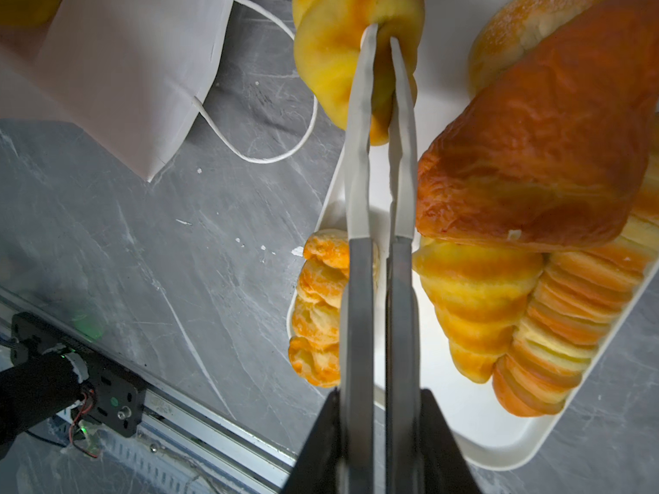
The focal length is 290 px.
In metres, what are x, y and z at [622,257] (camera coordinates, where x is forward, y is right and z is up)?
(0.141, 0.169, -0.006)

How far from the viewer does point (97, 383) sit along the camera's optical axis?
1.264ft

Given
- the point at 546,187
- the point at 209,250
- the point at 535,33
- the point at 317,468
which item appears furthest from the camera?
the point at 209,250

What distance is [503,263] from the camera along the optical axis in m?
0.156

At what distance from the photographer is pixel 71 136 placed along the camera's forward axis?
0.352 meters

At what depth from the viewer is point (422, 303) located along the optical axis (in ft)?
0.743

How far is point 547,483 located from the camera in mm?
210

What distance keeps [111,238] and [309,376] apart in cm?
27.3

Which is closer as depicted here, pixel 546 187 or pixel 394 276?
pixel 394 276

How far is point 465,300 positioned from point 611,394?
0.143 meters

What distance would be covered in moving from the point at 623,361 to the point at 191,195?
1.252 feet

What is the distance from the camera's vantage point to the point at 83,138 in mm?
347

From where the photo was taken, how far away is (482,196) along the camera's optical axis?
0.442 ft

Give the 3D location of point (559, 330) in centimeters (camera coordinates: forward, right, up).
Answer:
(16.2, 14.5, -5.0)

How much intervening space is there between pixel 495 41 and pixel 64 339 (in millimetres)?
521

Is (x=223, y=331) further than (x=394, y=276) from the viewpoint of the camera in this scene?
Yes

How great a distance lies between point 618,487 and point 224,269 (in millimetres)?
370

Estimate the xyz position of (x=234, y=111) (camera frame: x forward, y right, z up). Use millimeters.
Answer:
(268, -81, 112)

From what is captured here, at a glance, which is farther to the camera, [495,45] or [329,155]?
[329,155]

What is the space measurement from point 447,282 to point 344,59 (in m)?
0.123

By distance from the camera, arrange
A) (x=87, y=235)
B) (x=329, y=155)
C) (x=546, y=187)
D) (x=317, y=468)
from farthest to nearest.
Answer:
1. (x=87, y=235)
2. (x=329, y=155)
3. (x=546, y=187)
4. (x=317, y=468)

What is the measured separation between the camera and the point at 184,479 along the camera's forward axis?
366mm

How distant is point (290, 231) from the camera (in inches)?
10.47
